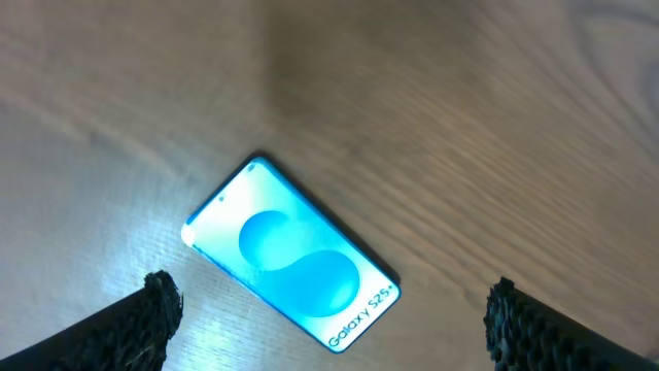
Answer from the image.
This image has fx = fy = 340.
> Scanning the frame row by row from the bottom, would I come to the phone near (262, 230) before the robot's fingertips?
no
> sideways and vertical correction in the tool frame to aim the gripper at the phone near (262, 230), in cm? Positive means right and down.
-4.9, 5.9
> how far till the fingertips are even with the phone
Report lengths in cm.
12.6
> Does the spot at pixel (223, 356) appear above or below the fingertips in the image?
below
